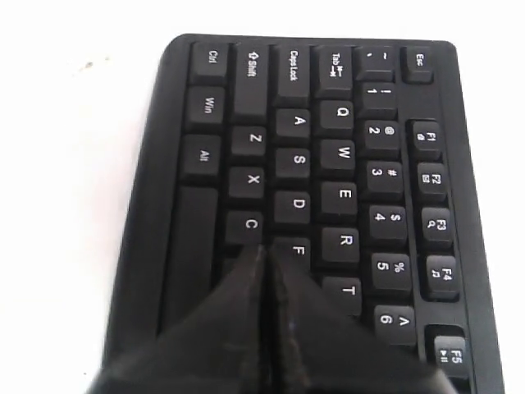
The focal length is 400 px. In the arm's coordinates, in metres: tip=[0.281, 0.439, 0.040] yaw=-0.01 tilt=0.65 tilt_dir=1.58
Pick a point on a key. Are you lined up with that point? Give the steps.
Key: pixel (250, 85)
Spot straight below the gripper: (264, 296)
Offset right in the image ≈ -0.007 m
Offset up in the image ≈ 0.091 m
Image right, in the arm's axes = (cos(yaw), sin(yaw)) = (cos(-0.01), sin(-0.01)) = (1.000, -0.010)
Image up, in the arm's axes = (-sin(yaw), cos(yaw)) = (0.010, 1.000)
Move = offset right · image right + offset up · image up = -0.007 · (1.000, -0.010) + 0.091 · (0.010, 1.000) = (-0.006, 0.091) m
Target = tip + move = (0.281, 0.439) + (-0.006, 0.091) = (0.275, 0.530) m
Length of the move = √((-0.006)² + 0.091²) = 0.091 m
Lined up (within 0.02 m)? 0.091 ≥ 0.02, so no
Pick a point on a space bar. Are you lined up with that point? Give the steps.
Space bar: pixel (190, 256)
Spot straight below the gripper: (264, 296)
Offset right in the image ≈ -0.028 m
Offset up in the image ≈ 0.015 m
Image right, in the arm's axes = (cos(yaw), sin(yaw)) = (cos(-0.01), sin(-0.01)) = (1.000, -0.010)
Image up, in the arm's axes = (-sin(yaw), cos(yaw)) = (0.010, 1.000)
Move = offset right · image right + offset up · image up = -0.028 · (1.000, -0.010) + 0.015 · (0.010, 1.000) = (-0.028, 0.015) m
Target = tip + move = (0.281, 0.439) + (-0.028, 0.015) = (0.253, 0.454) m
Length of the move = √((-0.028)² + 0.015²) = 0.032 m
Lined up (within 0.02 m)? 0.032 ≥ 0.02, so no
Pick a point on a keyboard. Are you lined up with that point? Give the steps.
Keyboard: pixel (321, 148)
Spot straight below the gripper: (264, 296)
Offset right in the image ≈ 0.024 m
Offset up in the image ≈ 0.061 m
Image right, in the arm's axes = (cos(yaw), sin(yaw)) = (cos(-0.01), sin(-0.01)) = (1.000, -0.010)
Image up, in the arm's axes = (-sin(yaw), cos(yaw)) = (0.010, 1.000)
Move = offset right · image right + offset up · image up = 0.024 · (1.000, -0.010) + 0.061 · (0.010, 1.000) = (0.025, 0.061) m
Target = tip + move = (0.281, 0.439) + (0.025, 0.061) = (0.306, 0.500) m
Length of the move = √(0.025² + 0.061²) = 0.066 m
Lined up (within 0.02 m)? 0.066 ≥ 0.02, so no
